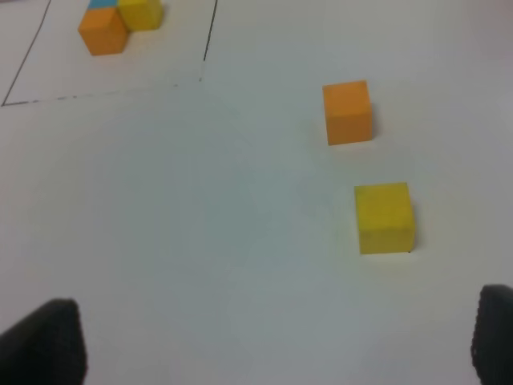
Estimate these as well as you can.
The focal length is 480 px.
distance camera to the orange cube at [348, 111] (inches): 16.9
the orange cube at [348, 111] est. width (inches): 1.6
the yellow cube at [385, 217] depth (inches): 14.2
